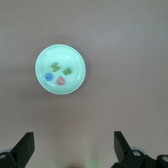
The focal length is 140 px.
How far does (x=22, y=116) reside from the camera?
612 mm

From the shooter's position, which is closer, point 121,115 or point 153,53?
point 153,53

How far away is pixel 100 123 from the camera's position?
24.26 inches

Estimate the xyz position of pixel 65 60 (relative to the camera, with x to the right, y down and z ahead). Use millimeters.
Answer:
(-73, -97, 546)

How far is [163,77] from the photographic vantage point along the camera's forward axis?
563 mm

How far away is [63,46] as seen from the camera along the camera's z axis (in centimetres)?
51.8

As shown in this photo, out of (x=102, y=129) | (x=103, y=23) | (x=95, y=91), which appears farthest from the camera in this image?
(x=102, y=129)

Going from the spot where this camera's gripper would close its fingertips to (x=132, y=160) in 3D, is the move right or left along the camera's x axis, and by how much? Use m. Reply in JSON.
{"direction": "right", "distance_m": 0.046}

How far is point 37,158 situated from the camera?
66.7cm

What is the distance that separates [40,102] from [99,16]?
1.404ft

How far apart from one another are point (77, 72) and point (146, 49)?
29.1 cm

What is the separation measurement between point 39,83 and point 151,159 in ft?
1.742

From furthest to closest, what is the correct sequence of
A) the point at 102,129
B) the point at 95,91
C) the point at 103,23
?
the point at 102,129
the point at 95,91
the point at 103,23

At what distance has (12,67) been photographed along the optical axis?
557mm

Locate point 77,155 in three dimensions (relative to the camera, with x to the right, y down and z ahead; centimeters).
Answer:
(-3.0, 35.4, 66.1)

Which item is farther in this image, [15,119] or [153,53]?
[15,119]

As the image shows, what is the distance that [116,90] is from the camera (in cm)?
57.8

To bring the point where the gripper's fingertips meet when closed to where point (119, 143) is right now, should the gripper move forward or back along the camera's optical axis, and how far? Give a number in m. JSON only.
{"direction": "back", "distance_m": 0.039}

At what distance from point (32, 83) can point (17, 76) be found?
0.069m

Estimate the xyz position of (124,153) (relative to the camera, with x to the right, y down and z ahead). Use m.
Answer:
(0.034, 0.058, 0.113)

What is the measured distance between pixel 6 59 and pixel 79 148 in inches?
20.43

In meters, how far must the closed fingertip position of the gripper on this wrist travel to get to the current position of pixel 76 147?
0.545

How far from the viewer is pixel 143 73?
0.559m

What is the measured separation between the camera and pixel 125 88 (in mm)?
575

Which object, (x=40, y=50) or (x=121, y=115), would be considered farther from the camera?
(x=121, y=115)

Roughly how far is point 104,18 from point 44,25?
0.228 metres

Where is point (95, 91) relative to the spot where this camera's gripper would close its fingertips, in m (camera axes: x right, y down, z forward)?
(0.060, -0.028, 0.417)
